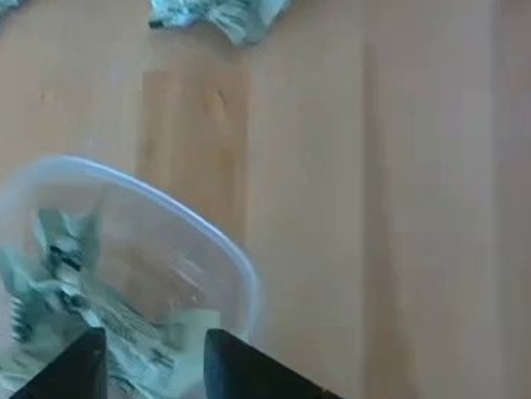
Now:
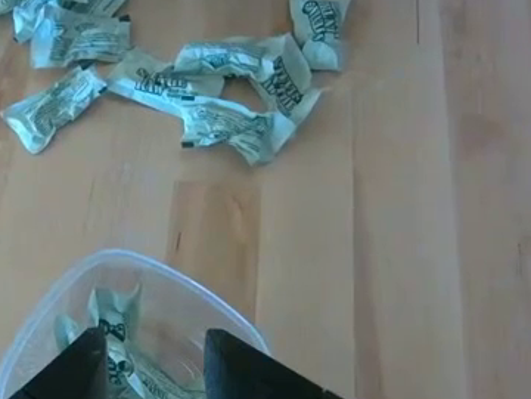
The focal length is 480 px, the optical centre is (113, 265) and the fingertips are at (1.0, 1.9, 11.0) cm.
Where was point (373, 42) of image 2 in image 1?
out of view
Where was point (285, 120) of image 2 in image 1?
out of view
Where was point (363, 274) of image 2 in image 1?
[374, 175]
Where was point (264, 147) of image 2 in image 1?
[251, 20]
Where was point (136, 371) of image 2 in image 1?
[93, 307]
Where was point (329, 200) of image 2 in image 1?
[333, 85]
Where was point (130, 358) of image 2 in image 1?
[86, 291]
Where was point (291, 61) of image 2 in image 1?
out of view
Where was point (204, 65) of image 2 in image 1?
out of view
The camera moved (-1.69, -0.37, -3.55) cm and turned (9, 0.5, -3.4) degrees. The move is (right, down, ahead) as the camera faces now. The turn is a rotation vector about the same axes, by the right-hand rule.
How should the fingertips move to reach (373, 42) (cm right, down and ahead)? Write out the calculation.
Match in image 1: out of view, so can't triangulate
Depth by eye ≈ 25.4 cm
Right of the camera ≈ 14.0 cm
Down from the camera ≈ -12.0 cm
Offset = (right, down, depth) − fingertips = (14.0, -12.0, 25.4) − (1.0, 1.9, 11.0) = (13.0, -13.9, 14.4) cm
Between the fingers? no
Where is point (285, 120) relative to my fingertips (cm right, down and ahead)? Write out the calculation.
Match in image 1: out of view, so can't triangulate
Depth by eye ≈ 23.0 cm
Right of the camera = (x − centre x) × depth ÷ focal length = (285 − 113) × 23.0 ÷ 480 = 8.2 cm
Down from the camera = (y − centre y) × depth ÷ focal length = (120 − 265) × 23.0 ÷ 480 = -6.9 cm
Offset = (right, down, depth) − fingertips = (8.2, -6.9, 23.0) − (1.0, 1.9, 11.0) = (7.2, -8.8, 12.0) cm
Between the fingers? no
